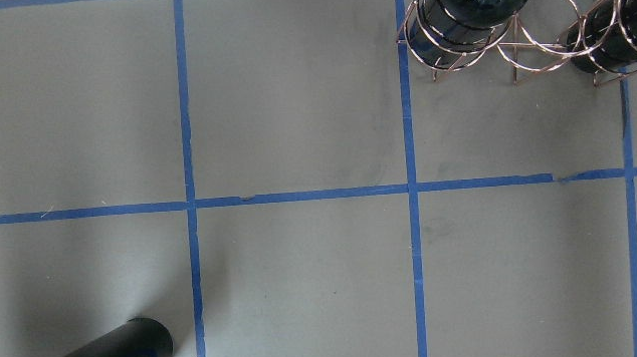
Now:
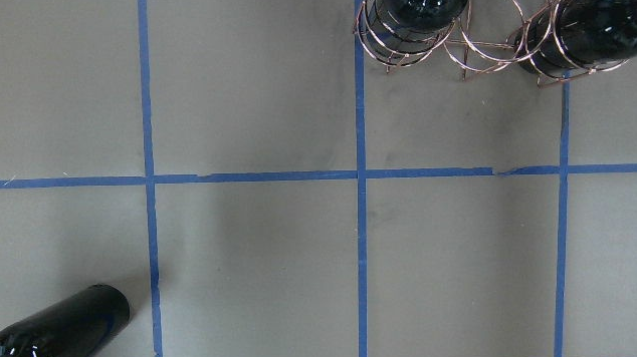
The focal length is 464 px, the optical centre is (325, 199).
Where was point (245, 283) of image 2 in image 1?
[294, 310]
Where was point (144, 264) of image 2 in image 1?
[187, 294]
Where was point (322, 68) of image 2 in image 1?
[365, 80]
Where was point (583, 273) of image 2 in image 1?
out of view
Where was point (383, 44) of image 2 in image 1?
[437, 44]
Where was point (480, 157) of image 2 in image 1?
[538, 164]
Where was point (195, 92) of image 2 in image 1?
[235, 112]
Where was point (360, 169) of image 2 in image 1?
[411, 183]
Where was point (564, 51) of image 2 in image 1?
[631, 40]
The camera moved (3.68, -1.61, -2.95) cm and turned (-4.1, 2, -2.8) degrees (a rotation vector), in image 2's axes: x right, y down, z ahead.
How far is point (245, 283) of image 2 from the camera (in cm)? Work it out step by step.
In image 1: (294, 310)
Lens distortion: small
Without the rotation = (294, 310) rotated by (4.1, -2, 2.8) degrees = (274, 274)
Parallax in x = 274 - 245 = 29 px
Pixels from centre = 274 - 325 = -51 px
Depth = (focal length * move right - pixels from centre * move ahead) / parallax = (464 * 3.68 - (-51) * (-2.95)) / 29 = (1707.52 - 150.45) / 29 = 1557.07 / 29 = 53.7 cm
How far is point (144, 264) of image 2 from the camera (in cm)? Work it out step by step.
In image 1: (187, 294)
Lens distortion: small
Without the rotation = (187, 294) rotated by (4.1, -2, 2.8) degrees = (167, 254)
Parallax in x = 167 - 144 = 23 px
Pixels from centre = 167 - 325 = -158 px
Depth = (focal length * move right - pixels from centre * move ahead) / parallax = (464 * 3.68 - (-158) * (-2.95)) / 23 = (1707.52 - 466.1) / 23 = 1241.42 / 23 = 54.0 cm
